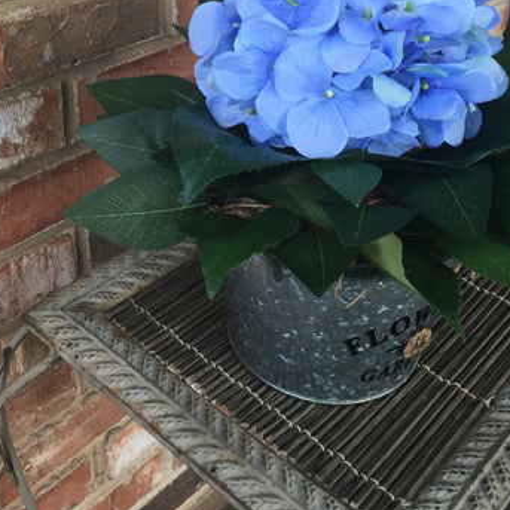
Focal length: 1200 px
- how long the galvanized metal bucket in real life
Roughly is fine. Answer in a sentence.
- I make the galvanized metal bucket about 13 centimetres.
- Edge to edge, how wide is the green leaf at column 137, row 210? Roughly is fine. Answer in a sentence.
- It measures about 5 centimetres.
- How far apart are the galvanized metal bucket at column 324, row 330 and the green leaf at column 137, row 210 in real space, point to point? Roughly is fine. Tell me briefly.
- Around 15 centimetres, point to point.
